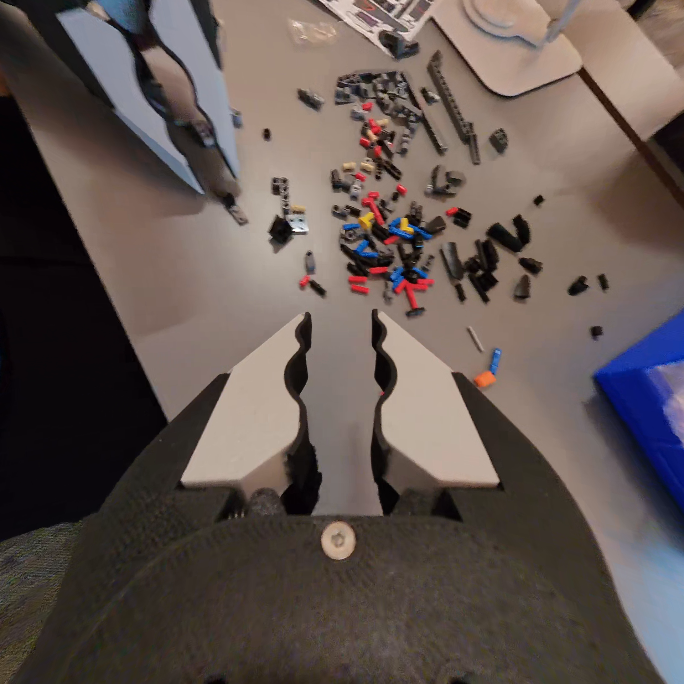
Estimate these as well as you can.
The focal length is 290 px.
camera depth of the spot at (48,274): 27 cm
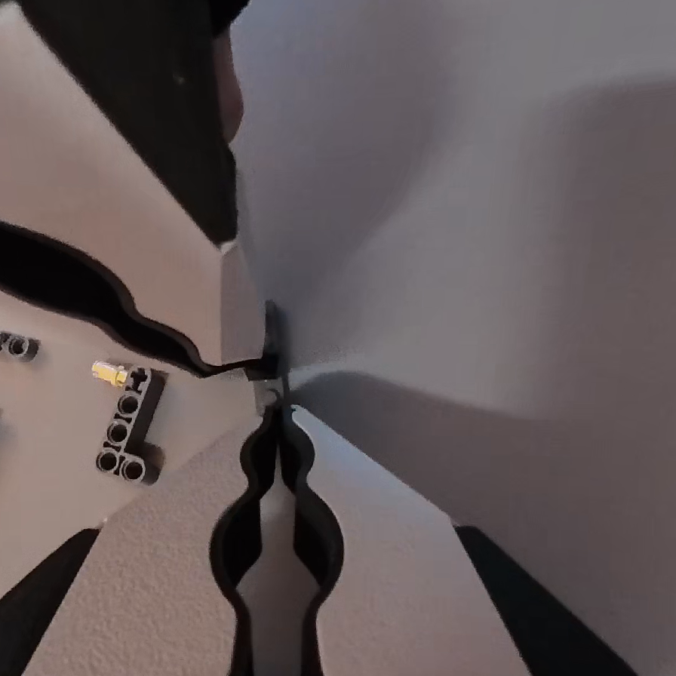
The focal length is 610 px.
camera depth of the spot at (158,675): 6 cm
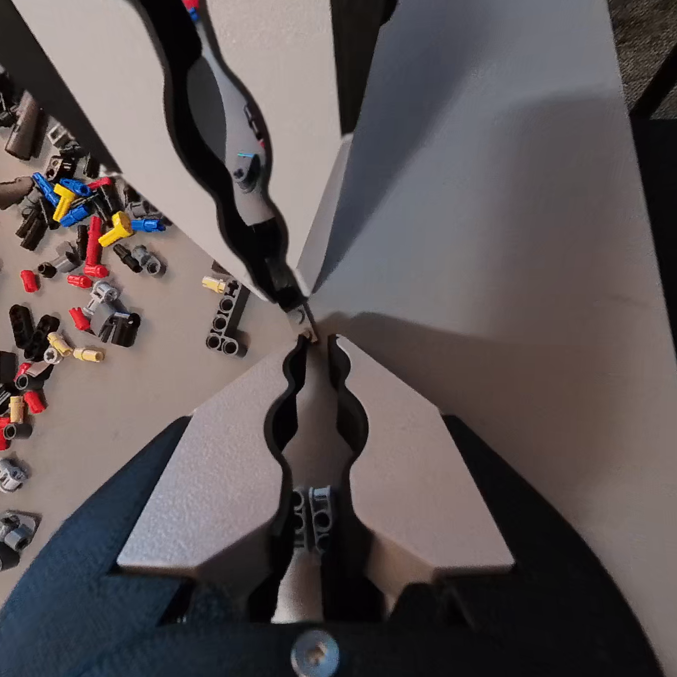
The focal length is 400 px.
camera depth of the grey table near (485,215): 16 cm
